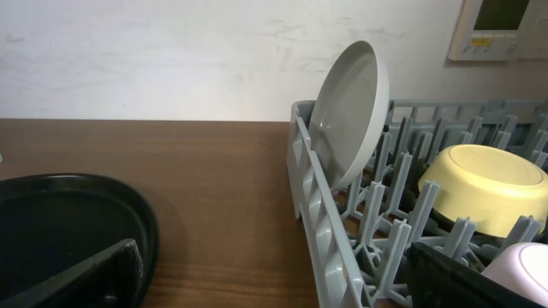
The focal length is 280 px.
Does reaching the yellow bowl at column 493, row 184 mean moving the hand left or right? Right.
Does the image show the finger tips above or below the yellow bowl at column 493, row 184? Below.
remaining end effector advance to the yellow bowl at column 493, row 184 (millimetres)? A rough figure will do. 150mm.
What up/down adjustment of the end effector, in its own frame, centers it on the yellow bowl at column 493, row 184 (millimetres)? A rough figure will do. Down: 61mm.
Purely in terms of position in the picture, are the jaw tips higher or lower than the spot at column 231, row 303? Higher.
